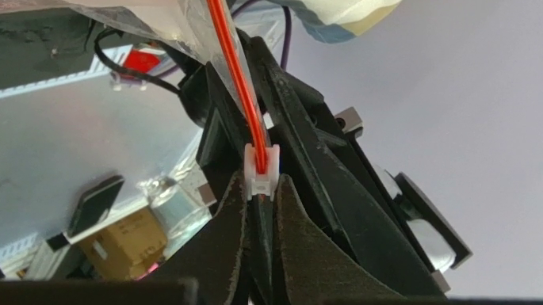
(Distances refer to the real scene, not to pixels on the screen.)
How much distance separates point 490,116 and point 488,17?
0.127m

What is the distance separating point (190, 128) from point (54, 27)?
0.457 metres

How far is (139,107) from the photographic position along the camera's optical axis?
665 mm

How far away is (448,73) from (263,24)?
10.04 inches

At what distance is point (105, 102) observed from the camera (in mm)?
588

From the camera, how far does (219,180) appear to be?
0.220 meters

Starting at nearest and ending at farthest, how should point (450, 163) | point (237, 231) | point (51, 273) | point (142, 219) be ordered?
point (237, 231), point (450, 163), point (51, 273), point (142, 219)

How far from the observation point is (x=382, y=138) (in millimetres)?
757

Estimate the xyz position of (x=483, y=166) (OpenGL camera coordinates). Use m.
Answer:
(0.287, -0.018, -0.699)

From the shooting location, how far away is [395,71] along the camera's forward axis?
0.714m

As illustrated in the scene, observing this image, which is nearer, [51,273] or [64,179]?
[64,179]

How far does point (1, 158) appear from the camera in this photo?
535 millimetres

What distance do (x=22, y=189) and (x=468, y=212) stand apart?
23.20 inches

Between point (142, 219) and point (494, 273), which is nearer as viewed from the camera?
point (494, 273)

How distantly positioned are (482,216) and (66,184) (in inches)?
22.56

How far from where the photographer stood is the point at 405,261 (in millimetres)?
192

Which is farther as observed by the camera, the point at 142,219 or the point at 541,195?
the point at 142,219

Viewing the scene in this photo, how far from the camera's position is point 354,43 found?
28.69 inches

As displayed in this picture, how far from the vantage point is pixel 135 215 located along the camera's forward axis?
3.358 feet

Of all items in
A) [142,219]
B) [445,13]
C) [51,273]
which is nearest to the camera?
[445,13]

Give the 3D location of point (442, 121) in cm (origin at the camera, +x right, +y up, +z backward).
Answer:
(23.4, 4.3, -70.5)

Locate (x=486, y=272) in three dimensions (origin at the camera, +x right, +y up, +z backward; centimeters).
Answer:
(30.6, -17.1, -74.9)

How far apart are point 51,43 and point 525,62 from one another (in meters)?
0.540
